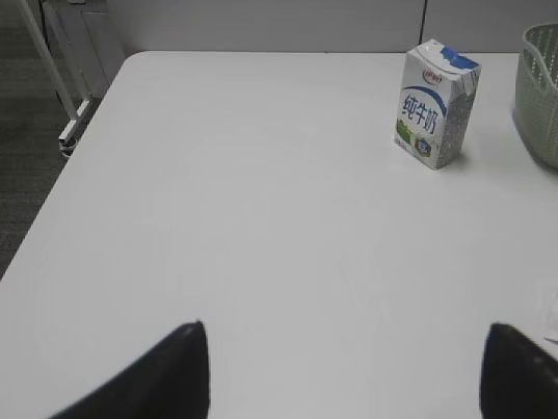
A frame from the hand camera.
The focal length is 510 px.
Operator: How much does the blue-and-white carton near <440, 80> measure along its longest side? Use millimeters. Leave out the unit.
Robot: 111
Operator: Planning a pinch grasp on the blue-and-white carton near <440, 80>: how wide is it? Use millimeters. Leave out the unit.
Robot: 71
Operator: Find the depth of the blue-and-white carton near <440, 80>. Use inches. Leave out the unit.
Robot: 18.2
